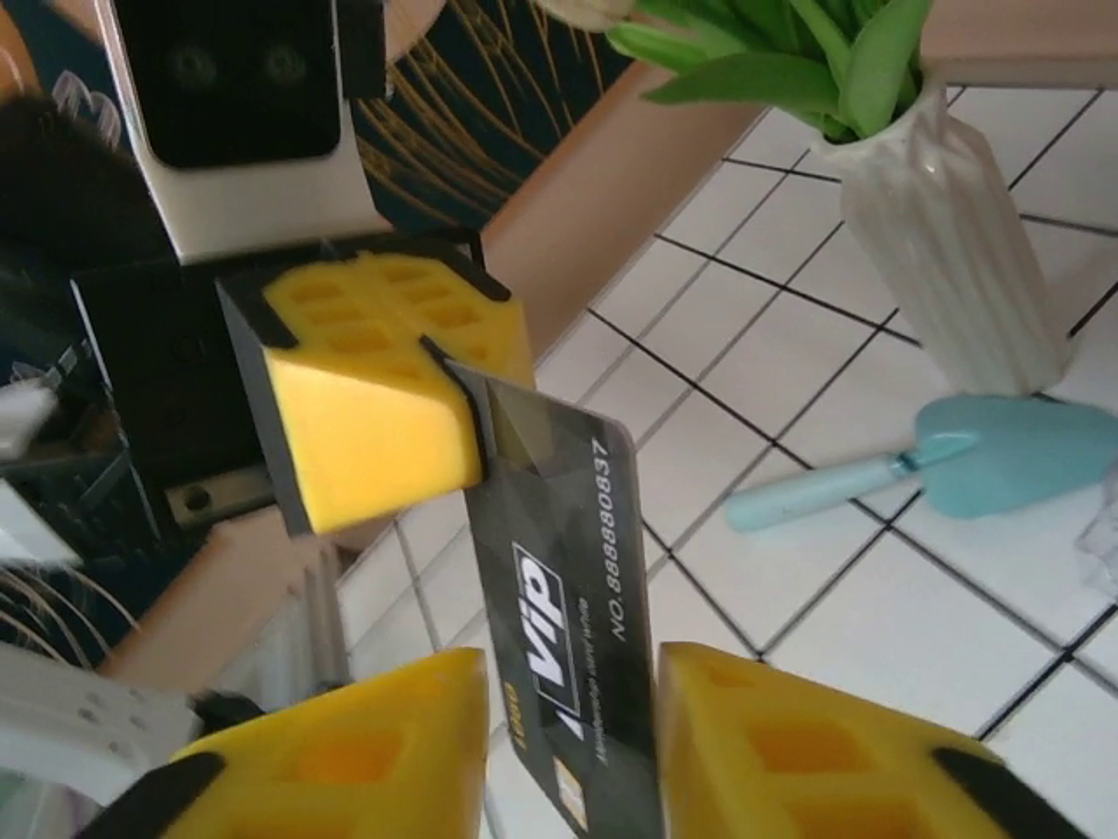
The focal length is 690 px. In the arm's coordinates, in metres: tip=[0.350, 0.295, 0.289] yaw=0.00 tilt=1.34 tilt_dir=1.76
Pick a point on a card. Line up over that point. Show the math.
Card: pixel (563, 542)
Where the gripper would land: (580, 685)
Error right in the image ~ 0.008 m (as if seen from straight overhead; perspective puts the point's pixel left of the landing spot)
Error up in the image ~ 0.013 m
Image right, in the arm's axes = (cos(yaw), sin(yaw)) = (cos(0.00), sin(0.00)) = (1.000, 0.000)
Image up, in the arm's axes = (-sin(yaw), cos(yaw)) = (0.000, 1.000)
Move = error right * image right + error up * image up = 0.008 * (1.000, 0.000) + 0.013 * (0.000, 1.000) = (0.008, 0.013) m
Goal = tip + move = (0.350, 0.295) + (0.008, 0.013) = (0.358, 0.308) m
Distance to move = sqrt(0.008**2 + 0.013**2) = 0.015 m
Lined up before the move (within 0.02 m)? 0.015 < 0.02, so yes
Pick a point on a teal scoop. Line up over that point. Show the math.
Teal scoop: pixel (909, 469)
Where the gripper would land: (580, 685)
Error right in the image ~ 0.029 m
Error up in the image ~ 0.196 m
Image right, in the arm's axes = (cos(yaw), sin(yaw)) = (cos(0.00), sin(0.00)) = (1.000, 0.000)
Image up, in the arm's axes = (-sin(yaw), cos(yaw)) = (0.000, 1.000)
Move = error right * image right + error up * image up = 0.029 * (1.000, 0.000) + 0.196 * (0.000, 1.000) = (0.029, 0.196) m
Goal = tip + move = (0.350, 0.295) + (0.029, 0.196) = (0.379, 0.491) m
Distance to move = sqrt(0.029**2 + 0.196**2) = 0.198 m
Lined up before the move (within 0.02 m)? 0.198 >= 0.02, so no
